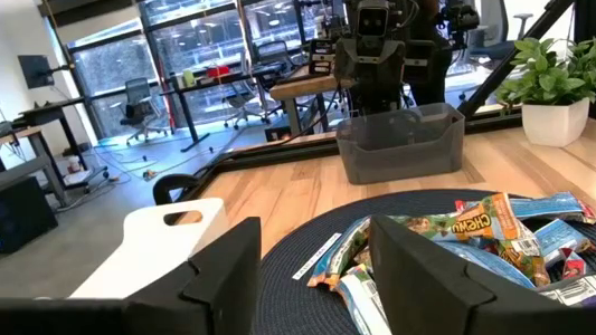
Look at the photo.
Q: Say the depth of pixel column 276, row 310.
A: I'd say 357 mm.
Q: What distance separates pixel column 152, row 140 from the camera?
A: The depth is 4848 mm.
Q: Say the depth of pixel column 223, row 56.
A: Close to 4429 mm.
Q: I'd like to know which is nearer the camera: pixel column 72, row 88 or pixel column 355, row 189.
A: pixel column 355, row 189
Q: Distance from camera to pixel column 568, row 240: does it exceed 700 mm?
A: nope
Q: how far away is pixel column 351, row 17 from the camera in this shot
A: Estimated at 599 mm.
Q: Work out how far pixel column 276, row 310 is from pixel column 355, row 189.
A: ~281 mm
